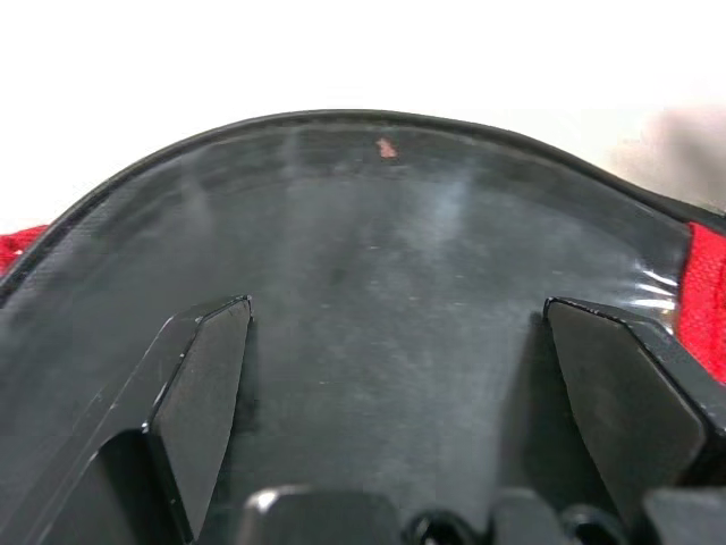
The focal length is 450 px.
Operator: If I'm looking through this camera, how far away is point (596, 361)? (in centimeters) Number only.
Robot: 8.5
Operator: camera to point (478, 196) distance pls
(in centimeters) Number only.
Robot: 13.4
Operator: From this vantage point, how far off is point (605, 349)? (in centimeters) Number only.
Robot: 8.2
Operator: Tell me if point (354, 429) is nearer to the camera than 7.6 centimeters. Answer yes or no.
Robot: no
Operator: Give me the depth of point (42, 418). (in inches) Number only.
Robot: 3.8
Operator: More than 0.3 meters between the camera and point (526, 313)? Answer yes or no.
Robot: no
